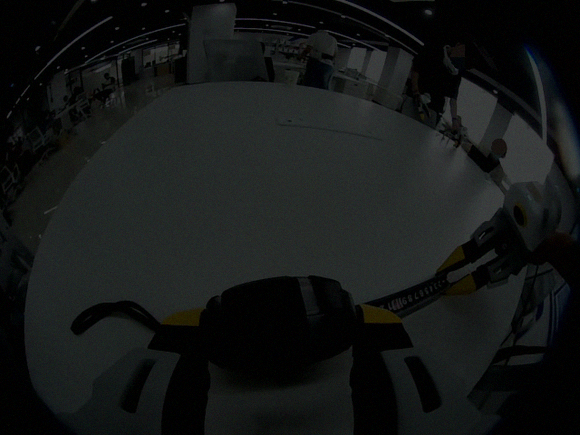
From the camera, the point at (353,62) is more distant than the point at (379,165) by 3406 mm.
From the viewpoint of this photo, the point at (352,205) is 255 mm away.
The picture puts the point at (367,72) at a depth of 3980 mm.
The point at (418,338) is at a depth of 142 mm.
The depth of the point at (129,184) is 224 mm.
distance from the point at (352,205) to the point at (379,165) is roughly 176 mm
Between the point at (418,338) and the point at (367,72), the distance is 6325 mm.
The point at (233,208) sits 222 mm from the camera.
